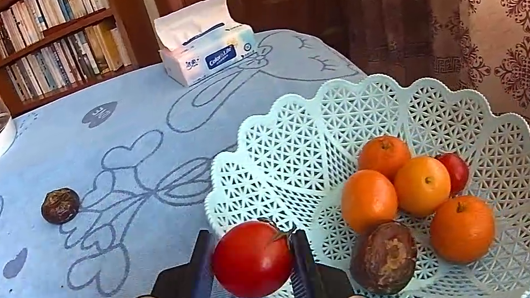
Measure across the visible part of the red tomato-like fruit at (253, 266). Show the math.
Real size ≈ 2.7 cm
Edges: (239, 223), (263, 297)
Size in pixels = √((263 - 239)² + (297 - 223)²) = 78 px
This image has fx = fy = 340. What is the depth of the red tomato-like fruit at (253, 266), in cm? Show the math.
Distance = focal length × real size / size in pixels = 340 × 2.7 / 78 = 11.8 cm
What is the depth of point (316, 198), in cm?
24.5
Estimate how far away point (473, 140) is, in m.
0.215
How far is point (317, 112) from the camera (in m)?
0.265
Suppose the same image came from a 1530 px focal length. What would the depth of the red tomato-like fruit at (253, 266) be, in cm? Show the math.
Distance = focal length × real size / size in pixels = 1530 × 2.7 / 78 = 53.0 cm
